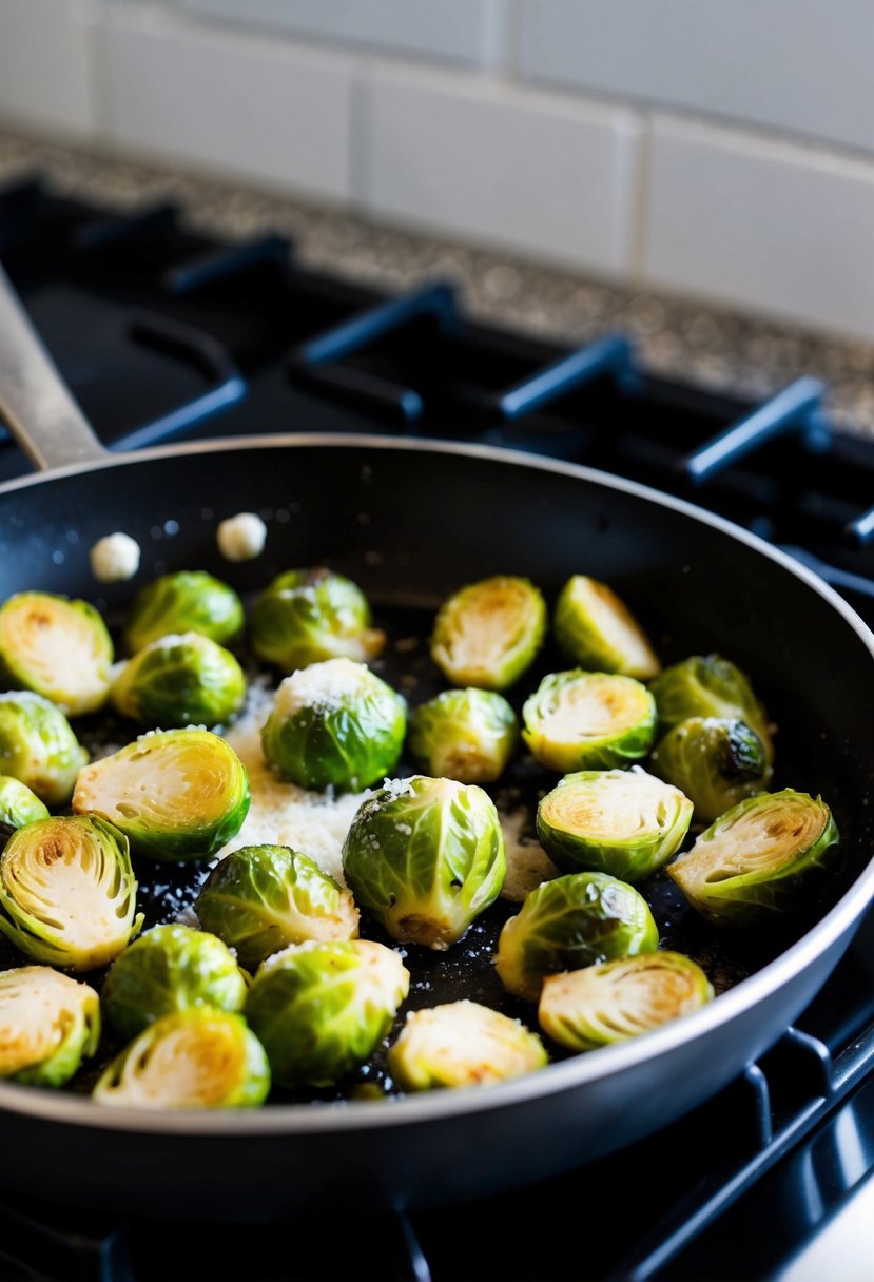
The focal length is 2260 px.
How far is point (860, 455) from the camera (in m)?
0.934
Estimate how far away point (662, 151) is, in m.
1.016
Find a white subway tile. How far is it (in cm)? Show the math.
Position in the image: (500, 166)
Edge pixels: (362, 124), (630, 207)
Size in the image = √((630 - 362)² + (207 - 124)²) = 281 px
True size ≈ 13.5 cm
Depth = focal length · true size / size in the image = 2260 · 13.5 / 281 = 108.6 cm
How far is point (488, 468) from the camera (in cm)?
90.0
